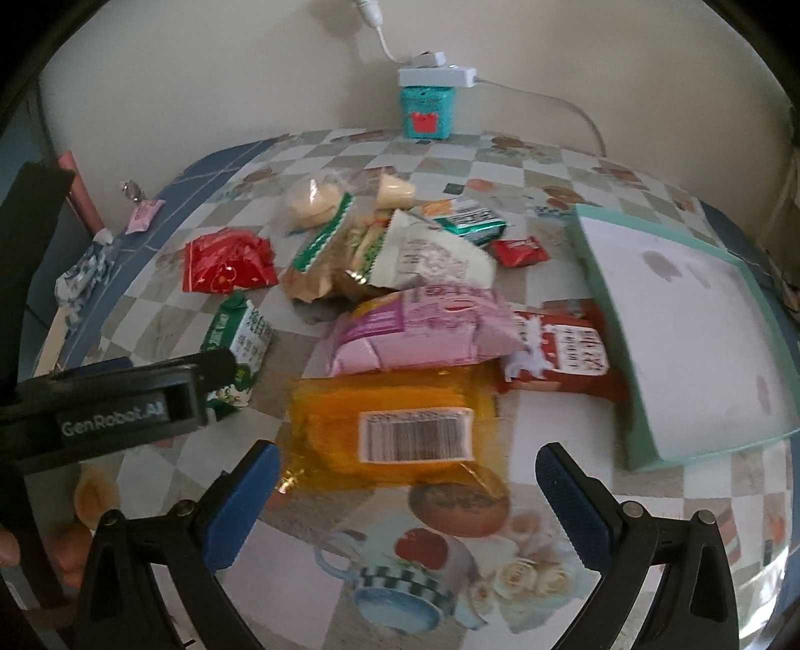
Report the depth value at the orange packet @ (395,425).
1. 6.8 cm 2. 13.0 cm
2.

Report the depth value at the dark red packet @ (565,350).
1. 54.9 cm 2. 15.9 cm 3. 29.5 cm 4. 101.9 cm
2.

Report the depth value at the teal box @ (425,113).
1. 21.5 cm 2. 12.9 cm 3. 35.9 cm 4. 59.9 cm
3.

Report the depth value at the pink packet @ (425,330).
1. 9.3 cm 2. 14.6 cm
2.

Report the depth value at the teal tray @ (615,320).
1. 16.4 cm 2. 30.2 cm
1.

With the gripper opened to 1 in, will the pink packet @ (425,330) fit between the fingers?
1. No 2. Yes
1.

